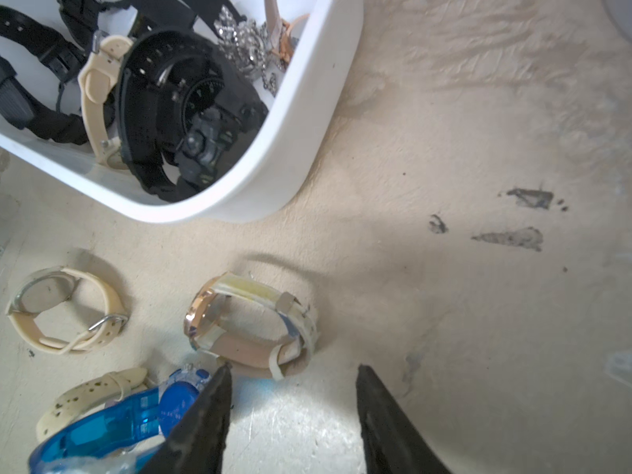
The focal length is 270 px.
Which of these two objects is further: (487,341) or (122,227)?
(122,227)

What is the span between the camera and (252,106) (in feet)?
0.381

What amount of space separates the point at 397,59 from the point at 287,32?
6.3cm

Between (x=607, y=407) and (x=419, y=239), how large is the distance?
3.37 inches

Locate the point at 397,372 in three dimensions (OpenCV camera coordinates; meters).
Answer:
(0.037, 0.058, 0.127)

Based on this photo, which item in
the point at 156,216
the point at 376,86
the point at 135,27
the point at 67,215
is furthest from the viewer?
the point at 67,215

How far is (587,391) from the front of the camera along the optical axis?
0.110 meters

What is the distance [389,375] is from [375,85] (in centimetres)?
13.8

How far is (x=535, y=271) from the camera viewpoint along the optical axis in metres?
0.119

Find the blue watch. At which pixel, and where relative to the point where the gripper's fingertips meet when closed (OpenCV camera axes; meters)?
[117,423], offset (-0.086, 0.031, 0.023)

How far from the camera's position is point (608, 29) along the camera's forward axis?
0.124 m

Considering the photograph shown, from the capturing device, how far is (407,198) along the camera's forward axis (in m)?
0.136

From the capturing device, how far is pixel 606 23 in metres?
0.124

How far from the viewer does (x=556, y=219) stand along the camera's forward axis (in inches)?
4.73

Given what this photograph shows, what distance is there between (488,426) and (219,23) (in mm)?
232

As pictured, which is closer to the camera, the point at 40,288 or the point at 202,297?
the point at 202,297

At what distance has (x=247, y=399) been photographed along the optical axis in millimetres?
143

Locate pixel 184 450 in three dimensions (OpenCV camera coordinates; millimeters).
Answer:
(-31, 47, 61)
